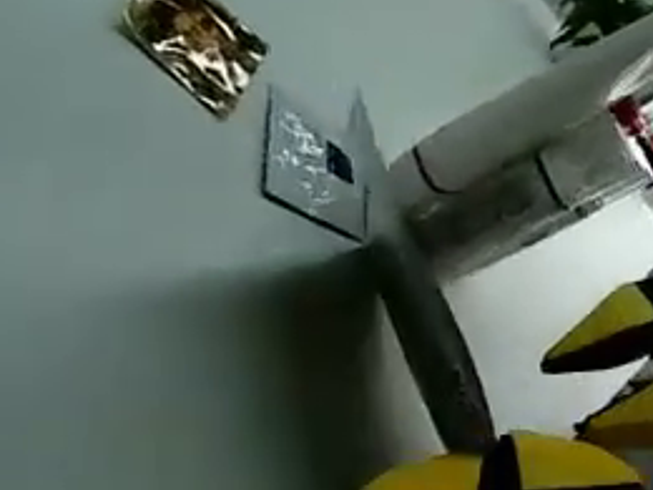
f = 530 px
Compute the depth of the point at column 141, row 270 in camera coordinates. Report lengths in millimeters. 156
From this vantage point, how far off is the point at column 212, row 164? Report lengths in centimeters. 19
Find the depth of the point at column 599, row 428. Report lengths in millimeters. 137
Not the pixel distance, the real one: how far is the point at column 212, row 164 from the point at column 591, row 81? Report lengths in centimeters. 15
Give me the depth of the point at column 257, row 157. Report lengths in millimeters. 214
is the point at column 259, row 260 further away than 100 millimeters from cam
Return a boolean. True
